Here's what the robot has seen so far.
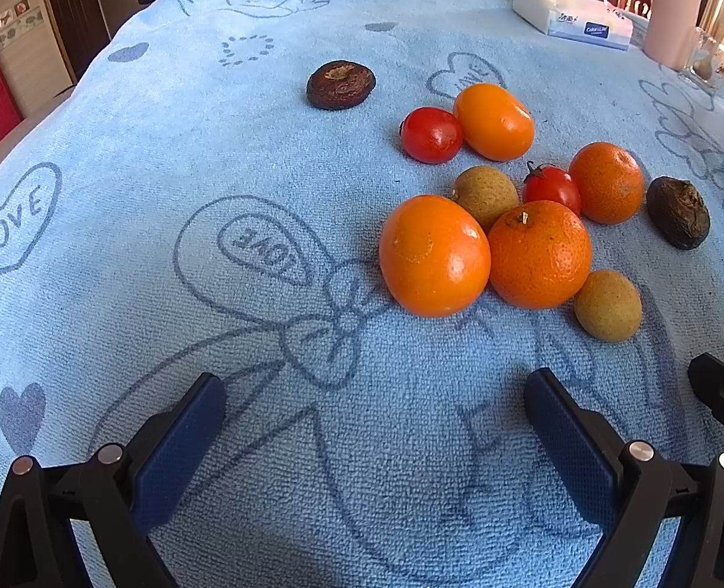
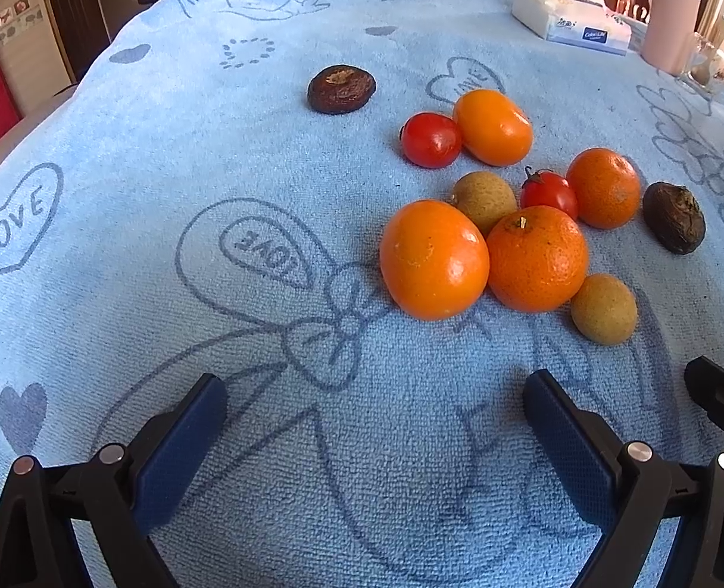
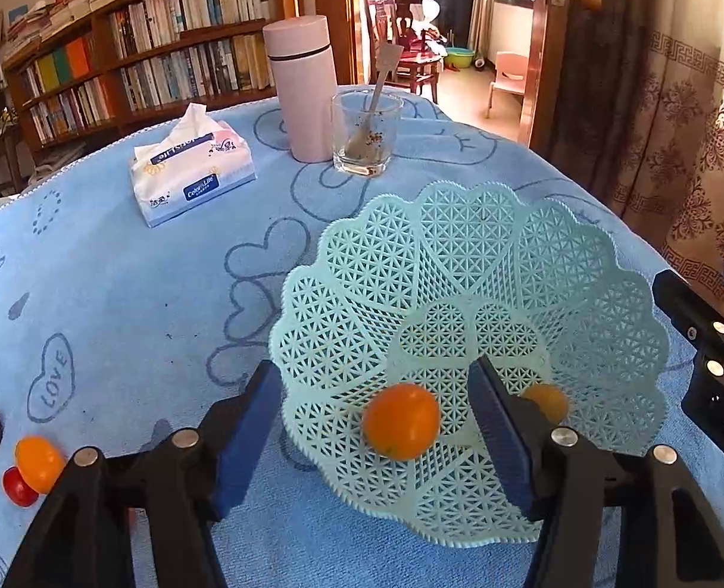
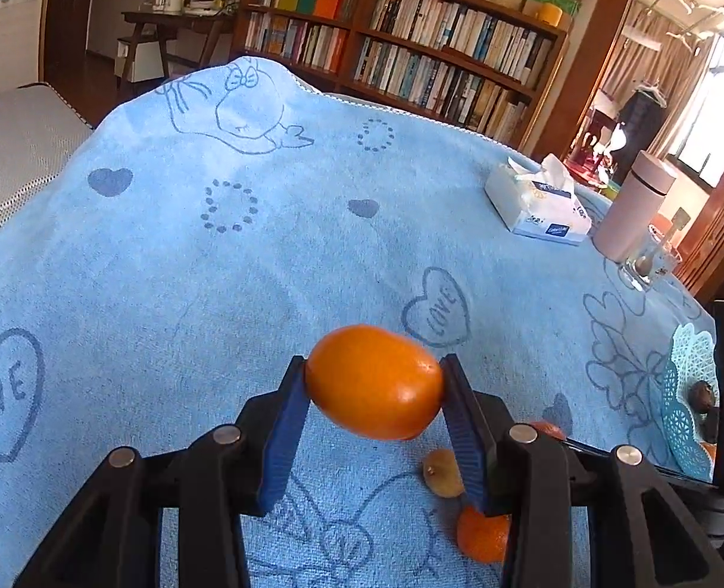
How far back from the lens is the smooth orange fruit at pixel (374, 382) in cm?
10.0 centimeters.
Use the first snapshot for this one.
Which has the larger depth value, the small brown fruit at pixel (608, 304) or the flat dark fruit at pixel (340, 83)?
The flat dark fruit.
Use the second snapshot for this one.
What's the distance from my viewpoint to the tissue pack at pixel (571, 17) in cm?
25.3 centimeters.
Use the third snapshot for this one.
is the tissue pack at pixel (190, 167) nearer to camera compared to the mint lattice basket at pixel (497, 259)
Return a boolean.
False
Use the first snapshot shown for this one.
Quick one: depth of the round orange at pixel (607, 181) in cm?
12.6 centimeters.
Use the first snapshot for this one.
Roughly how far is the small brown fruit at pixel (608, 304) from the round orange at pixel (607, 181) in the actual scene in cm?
6.0 centimeters.
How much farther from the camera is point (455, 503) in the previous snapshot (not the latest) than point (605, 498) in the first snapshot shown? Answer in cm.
8.3 centimeters.
